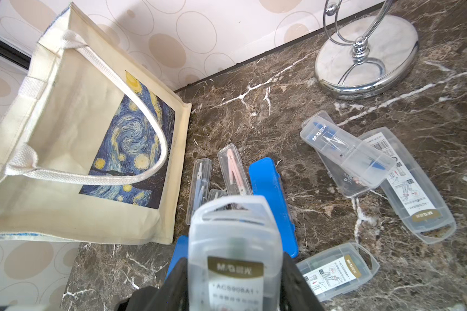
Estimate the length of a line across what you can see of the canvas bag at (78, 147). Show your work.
True size ~ 33.1 cm
Edge pixels: (66, 240), (96, 25)
Size in pixels = sqrt((96 - 66)**2 + (240 - 25)**2) = 217 px
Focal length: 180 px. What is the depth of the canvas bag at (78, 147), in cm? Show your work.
Distance = focal length * true size / size in pixels = 180 * 33.1 / 217 = 27.5 cm
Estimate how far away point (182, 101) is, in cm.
52.1
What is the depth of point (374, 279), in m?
0.226
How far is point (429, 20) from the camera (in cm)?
28.4
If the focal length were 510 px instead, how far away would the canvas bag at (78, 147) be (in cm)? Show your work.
Distance = focal length * true size / size in pixels = 510 * 33.1 / 217 = 77.8 cm
